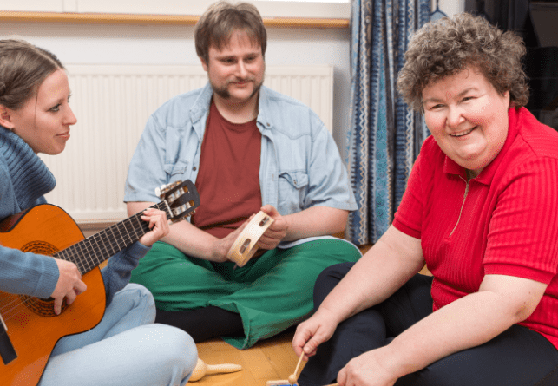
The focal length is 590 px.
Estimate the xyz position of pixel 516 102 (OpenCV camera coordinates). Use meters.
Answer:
(0.48, -0.18, 1.20)

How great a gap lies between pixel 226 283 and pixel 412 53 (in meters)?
0.97

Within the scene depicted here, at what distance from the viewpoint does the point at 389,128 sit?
9.88 feet

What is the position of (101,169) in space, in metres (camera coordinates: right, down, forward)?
(-0.84, -0.11, 2.76)

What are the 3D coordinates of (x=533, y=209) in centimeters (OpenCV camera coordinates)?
(46, 3, 109)

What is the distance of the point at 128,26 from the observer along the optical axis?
2.77 meters

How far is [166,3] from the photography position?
9.31 ft

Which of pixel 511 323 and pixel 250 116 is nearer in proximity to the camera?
pixel 511 323

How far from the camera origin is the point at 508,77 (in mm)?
1147

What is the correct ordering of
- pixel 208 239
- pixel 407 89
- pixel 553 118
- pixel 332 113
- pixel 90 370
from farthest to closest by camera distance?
pixel 332 113 > pixel 553 118 > pixel 208 239 > pixel 407 89 > pixel 90 370

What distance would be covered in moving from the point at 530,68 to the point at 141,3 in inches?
69.2

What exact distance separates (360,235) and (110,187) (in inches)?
50.3

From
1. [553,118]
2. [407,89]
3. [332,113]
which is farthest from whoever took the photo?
[332,113]

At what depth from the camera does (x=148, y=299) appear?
1.48 m

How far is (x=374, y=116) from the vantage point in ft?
9.83

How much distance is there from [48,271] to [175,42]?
2.04m

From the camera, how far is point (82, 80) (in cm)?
266

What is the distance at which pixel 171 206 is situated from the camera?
4.75 feet

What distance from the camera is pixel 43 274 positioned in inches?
39.1

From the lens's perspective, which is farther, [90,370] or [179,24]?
[179,24]

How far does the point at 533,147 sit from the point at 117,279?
921 millimetres

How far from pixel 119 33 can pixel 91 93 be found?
0.33 meters

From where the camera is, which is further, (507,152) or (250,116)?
(250,116)
